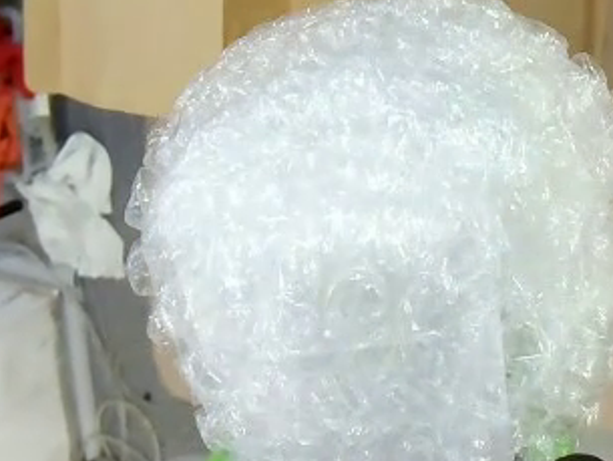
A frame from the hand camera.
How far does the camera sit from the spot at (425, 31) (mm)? Depth: 118 millimeters.
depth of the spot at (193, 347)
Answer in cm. It's about 11.5 centimeters away.
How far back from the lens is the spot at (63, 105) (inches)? Roughly 61.3 inches.
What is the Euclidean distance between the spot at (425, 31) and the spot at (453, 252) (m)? About 0.040 meters apart.
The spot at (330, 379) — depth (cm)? It's roughly 10.8 centimeters from the lens.
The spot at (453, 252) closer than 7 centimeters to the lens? no
